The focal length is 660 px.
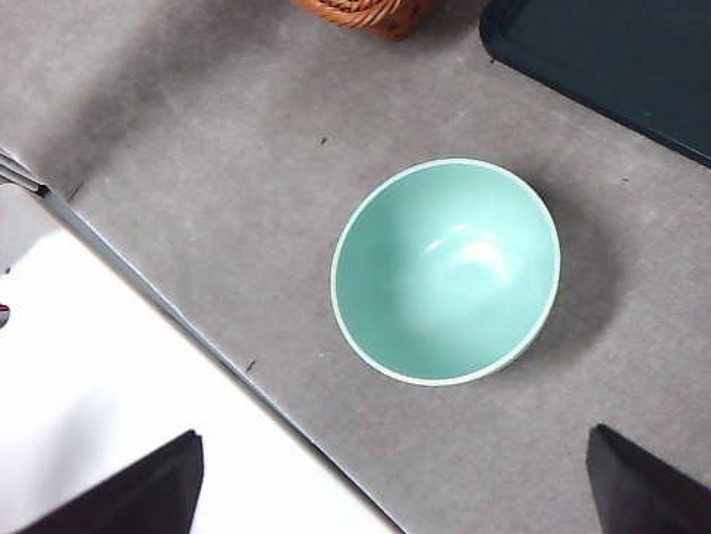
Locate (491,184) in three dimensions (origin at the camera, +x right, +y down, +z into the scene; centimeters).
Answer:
(7.3, -4.4, 35.0)

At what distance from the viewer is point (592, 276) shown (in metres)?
0.356

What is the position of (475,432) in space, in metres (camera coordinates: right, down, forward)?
(0.066, 0.090, 0.355)

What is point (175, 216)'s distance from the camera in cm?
48.9

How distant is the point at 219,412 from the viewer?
0.422 meters

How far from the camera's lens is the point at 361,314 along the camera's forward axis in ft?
1.176

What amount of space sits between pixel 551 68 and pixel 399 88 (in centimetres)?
10.1

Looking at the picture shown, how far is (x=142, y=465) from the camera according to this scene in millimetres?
106

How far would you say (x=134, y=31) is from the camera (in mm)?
571

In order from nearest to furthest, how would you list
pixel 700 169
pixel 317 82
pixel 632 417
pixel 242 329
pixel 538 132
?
pixel 632 417 → pixel 700 169 → pixel 538 132 → pixel 242 329 → pixel 317 82

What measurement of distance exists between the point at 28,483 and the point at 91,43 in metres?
0.360

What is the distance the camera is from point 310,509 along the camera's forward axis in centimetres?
37.7

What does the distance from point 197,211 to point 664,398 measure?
12.96 inches

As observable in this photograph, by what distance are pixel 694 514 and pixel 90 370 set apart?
1.488 feet

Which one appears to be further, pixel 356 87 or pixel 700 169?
pixel 356 87

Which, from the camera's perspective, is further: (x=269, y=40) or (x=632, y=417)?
(x=269, y=40)

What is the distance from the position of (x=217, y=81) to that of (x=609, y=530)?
47.0cm

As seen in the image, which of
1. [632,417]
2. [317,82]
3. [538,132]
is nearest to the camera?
[632,417]

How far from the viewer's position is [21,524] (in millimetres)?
455

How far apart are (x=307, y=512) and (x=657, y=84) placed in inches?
12.45

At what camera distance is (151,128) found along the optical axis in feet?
1.730

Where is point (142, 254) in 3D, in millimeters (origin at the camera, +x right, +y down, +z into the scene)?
(-153, -9, 490)
